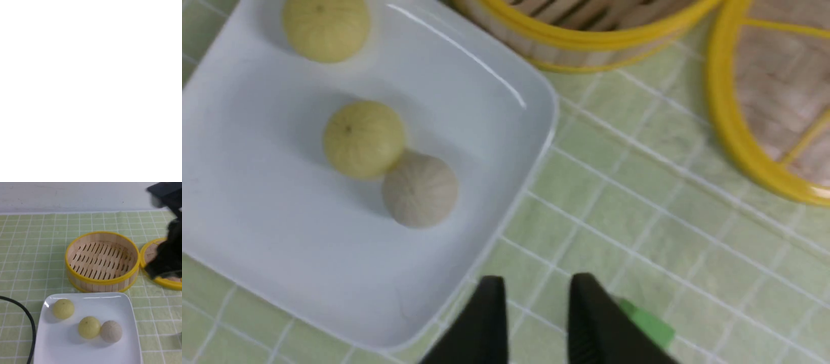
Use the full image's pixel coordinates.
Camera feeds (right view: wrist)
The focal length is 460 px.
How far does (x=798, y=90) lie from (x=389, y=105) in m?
0.299

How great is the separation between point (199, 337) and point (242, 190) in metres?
0.116

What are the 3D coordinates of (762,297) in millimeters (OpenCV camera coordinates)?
(188, 82, 352)

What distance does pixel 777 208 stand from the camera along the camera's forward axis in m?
0.356

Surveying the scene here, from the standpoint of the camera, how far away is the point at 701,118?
35.6cm

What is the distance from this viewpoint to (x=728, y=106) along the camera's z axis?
339 millimetres

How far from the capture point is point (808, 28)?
1.068 feet

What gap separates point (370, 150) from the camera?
31.0cm

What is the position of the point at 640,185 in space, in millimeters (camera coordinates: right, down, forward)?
(96, -4, 353)

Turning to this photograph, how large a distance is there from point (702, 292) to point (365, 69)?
1.010 feet

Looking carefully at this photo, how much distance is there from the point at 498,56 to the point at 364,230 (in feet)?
0.539

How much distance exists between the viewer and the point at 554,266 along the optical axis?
0.353 meters

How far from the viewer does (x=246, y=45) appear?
34.9cm

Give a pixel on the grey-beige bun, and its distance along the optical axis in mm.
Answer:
(420, 190), 308 mm

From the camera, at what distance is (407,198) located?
310 millimetres
